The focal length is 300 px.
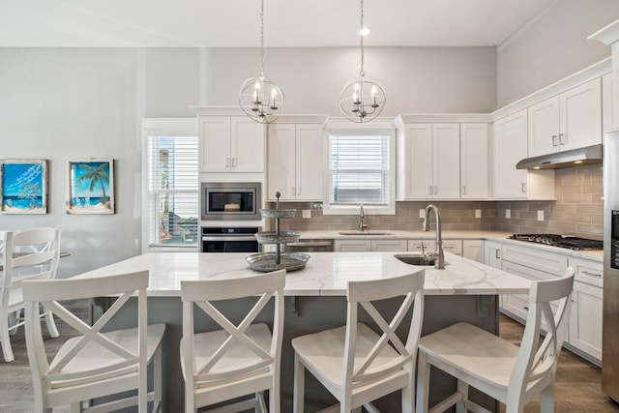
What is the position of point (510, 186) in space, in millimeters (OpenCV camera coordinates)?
(2373, -240, 3545)

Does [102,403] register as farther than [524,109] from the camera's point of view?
No

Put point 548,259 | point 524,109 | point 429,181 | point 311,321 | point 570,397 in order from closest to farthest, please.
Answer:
point 311,321 → point 570,397 → point 548,259 → point 524,109 → point 429,181

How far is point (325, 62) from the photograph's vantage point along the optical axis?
166 inches

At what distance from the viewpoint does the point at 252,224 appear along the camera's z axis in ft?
11.7

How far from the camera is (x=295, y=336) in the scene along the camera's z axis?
1729 millimetres

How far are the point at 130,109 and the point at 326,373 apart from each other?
441 centimetres

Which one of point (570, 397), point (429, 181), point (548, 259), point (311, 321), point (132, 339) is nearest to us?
point (132, 339)

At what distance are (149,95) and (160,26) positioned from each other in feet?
2.95

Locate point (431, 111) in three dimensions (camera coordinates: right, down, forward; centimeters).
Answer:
(173, -134, 423)

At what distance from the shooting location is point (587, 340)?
7.68 ft

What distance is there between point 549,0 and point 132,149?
210 inches

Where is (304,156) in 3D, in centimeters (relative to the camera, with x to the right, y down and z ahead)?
(-7, -65, 386)

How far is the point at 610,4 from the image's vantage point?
2.69 metres

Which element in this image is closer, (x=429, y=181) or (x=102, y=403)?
(x=102, y=403)

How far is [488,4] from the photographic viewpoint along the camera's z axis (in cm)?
329

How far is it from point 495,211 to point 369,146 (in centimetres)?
200

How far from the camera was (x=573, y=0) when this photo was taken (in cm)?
304

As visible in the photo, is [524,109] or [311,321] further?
[524,109]

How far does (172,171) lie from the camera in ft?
13.7

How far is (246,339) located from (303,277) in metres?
0.54

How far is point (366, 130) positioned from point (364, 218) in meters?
1.23

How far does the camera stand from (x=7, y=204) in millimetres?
4109
